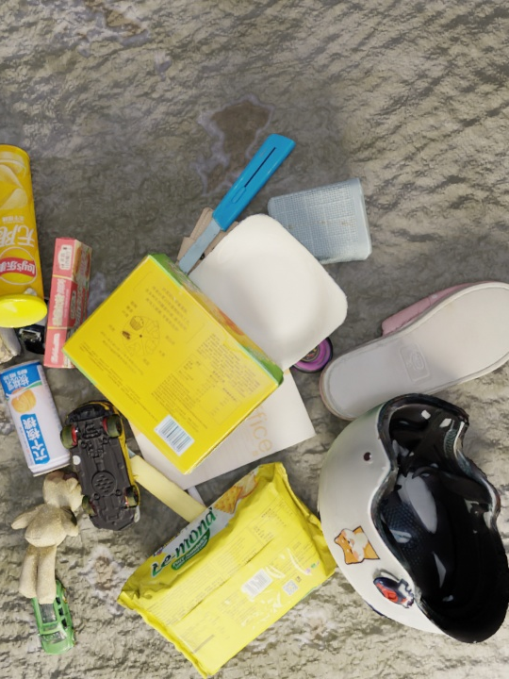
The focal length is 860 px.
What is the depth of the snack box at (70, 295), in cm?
104.4
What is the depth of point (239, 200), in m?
1.049
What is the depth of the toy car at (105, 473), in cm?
101.6
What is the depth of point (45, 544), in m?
1.003
